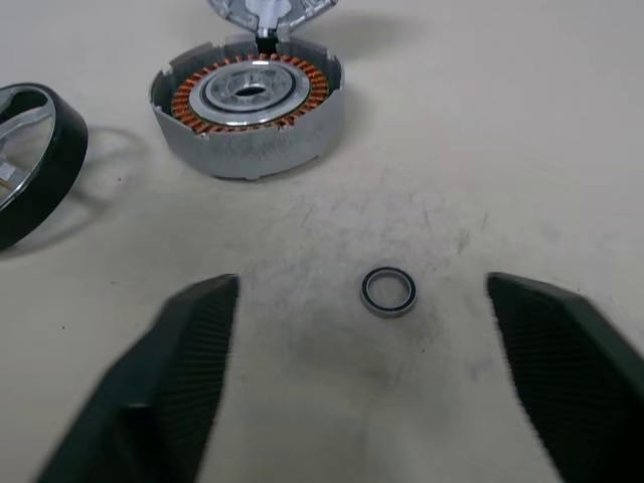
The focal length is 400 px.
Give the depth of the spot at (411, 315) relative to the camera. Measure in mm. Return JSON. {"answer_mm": 139}
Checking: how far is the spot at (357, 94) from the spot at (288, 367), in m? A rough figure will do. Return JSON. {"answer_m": 0.16}
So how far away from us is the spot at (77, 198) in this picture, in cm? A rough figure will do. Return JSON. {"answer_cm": 19}
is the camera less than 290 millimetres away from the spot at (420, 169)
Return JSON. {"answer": true}
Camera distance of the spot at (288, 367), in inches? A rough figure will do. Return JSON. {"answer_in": 5}
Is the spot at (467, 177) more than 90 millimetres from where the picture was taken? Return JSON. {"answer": true}
